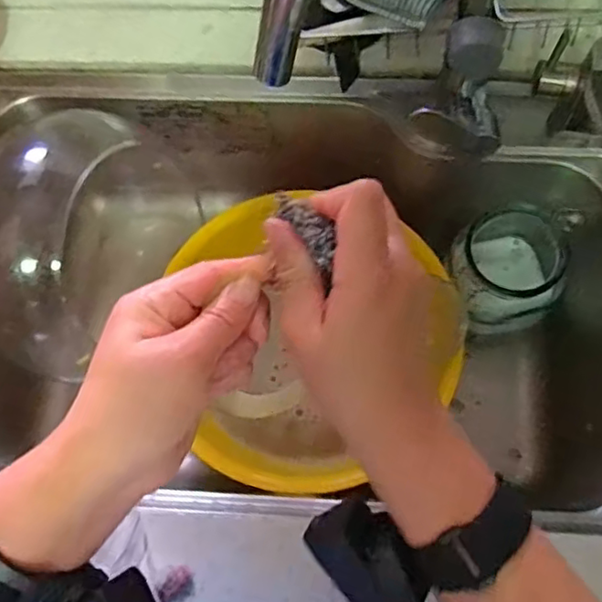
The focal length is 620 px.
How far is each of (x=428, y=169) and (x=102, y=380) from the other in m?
0.51

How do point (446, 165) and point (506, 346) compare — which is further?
point (506, 346)

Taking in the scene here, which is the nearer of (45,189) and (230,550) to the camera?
(230,550)

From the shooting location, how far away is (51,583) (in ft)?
0.91

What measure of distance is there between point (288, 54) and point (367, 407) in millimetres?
205

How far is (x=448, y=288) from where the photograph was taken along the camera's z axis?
63.8cm

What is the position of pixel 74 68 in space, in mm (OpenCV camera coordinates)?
(-232, -238, 639)

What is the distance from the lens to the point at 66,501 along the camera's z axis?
258 mm

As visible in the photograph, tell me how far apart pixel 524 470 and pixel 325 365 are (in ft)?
1.62

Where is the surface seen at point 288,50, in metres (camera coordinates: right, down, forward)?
(-0.007, -0.141, 0.347)

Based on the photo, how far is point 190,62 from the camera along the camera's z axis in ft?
2.04

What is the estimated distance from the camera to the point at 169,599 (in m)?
0.46

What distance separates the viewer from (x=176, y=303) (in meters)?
0.29

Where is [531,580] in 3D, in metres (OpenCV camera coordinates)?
(0.101, 0.122, 0.266)

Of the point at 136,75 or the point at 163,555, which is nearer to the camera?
the point at 163,555

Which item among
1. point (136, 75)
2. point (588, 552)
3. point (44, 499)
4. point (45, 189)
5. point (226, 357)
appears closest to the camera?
point (44, 499)

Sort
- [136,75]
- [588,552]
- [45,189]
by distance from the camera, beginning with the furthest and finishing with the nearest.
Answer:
[136,75]
[45,189]
[588,552]

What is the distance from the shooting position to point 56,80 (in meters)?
0.65

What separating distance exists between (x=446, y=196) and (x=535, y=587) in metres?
0.50

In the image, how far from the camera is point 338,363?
0.28 m

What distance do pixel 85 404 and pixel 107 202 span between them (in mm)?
551

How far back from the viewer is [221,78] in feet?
2.06
